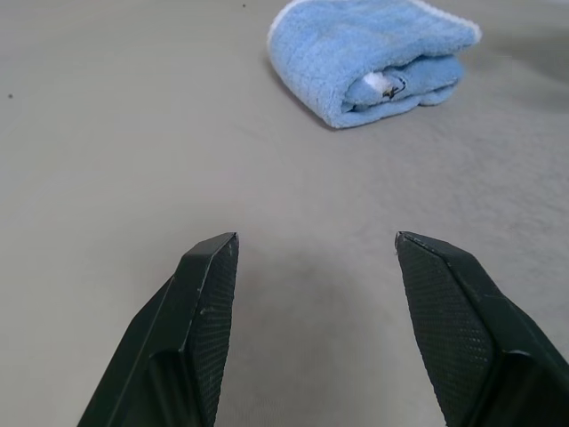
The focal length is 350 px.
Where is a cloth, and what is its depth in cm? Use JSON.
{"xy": [364, 61], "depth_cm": 22.3}
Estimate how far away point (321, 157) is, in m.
0.209
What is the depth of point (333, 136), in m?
0.223
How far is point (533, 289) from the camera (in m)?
0.154
